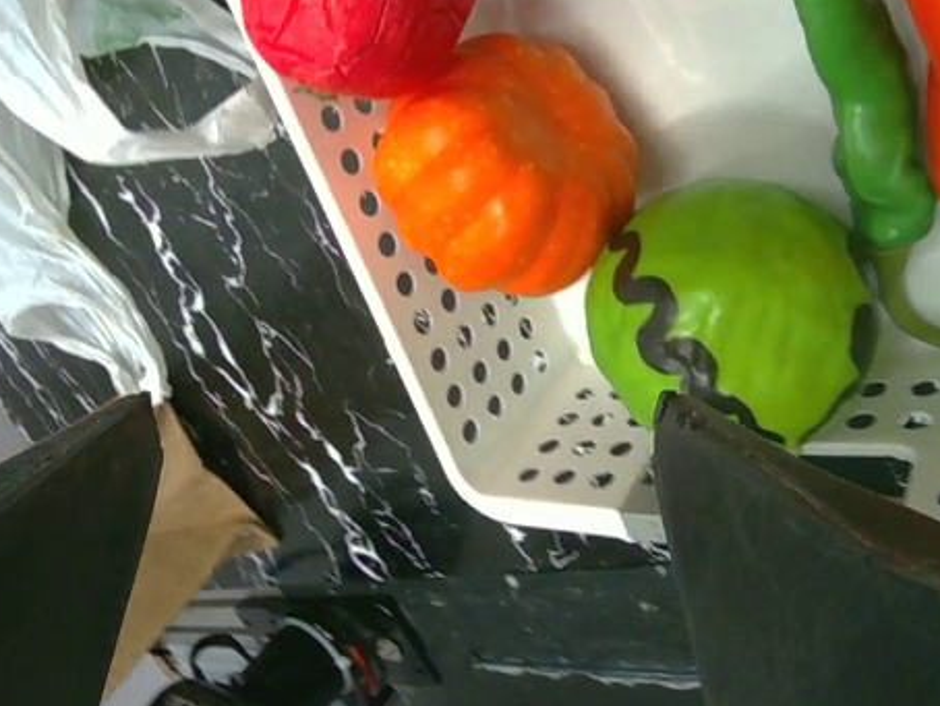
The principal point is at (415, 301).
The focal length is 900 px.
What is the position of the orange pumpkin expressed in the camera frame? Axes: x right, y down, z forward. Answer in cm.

(2.5, -3.8, 25.0)

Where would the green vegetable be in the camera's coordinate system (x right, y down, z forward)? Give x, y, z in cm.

(8.1, 0.1, 22.9)

